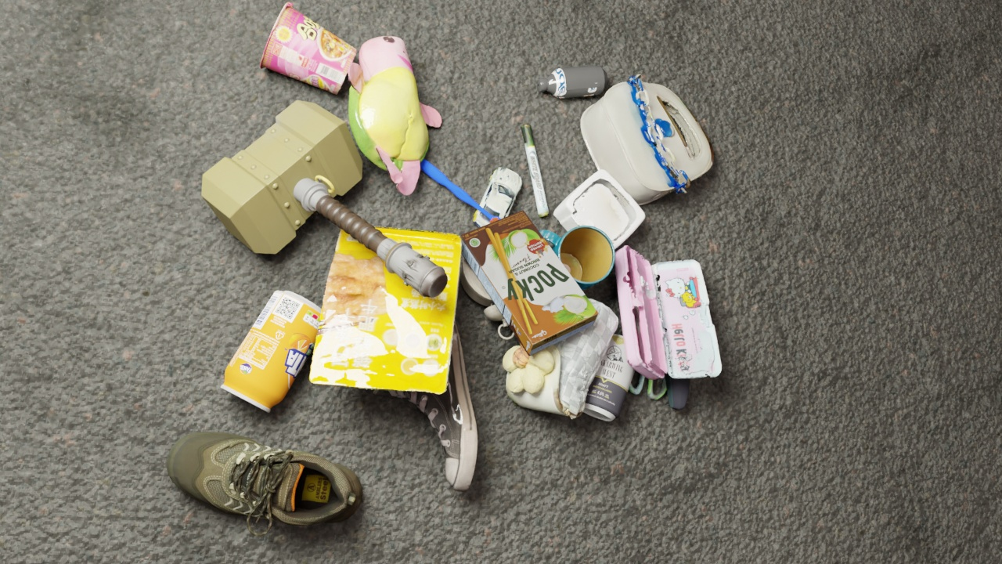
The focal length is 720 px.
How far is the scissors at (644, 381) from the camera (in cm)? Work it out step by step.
Edge pixels: (644, 308), (635, 395)
True span across the view ≈ 13.2 cm
Span in the image = sqrt((644 - 635)^2 + (395 - 308)^2) = 87 px
Depth = focal length * true span / span in the image = 720 * 13.2 / 87 = 109.2 cm
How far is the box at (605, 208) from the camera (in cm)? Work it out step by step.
Edge pixels: (574, 189), (625, 241)
True span across the view ≈ 10.8 cm
Span in the image = sqrt((625 - 574)^2 + (241 - 189)^2) = 73 px
Depth = focal length * true span / span in the image = 720 * 10.8 / 73 = 106.5 cm
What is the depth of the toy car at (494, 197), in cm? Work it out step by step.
Edge pixels: (506, 167), (479, 227)
True span across the view ≈ 9.6 cm
Span in the image = sqrt((506 - 479)^2 + (227 - 167)^2) = 66 px
Depth = focal length * true span / span in the image = 720 * 9.6 / 66 = 104.7 cm
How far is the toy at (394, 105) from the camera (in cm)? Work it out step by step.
Edge pixels: (353, 62), (415, 188)
True span across the view ≈ 19.5 cm
Span in the image = sqrt((415 - 353)^2 + (188 - 62)^2) = 140 px
Depth = focal length * true span / span in the image = 720 * 19.5 / 140 = 100.3 cm
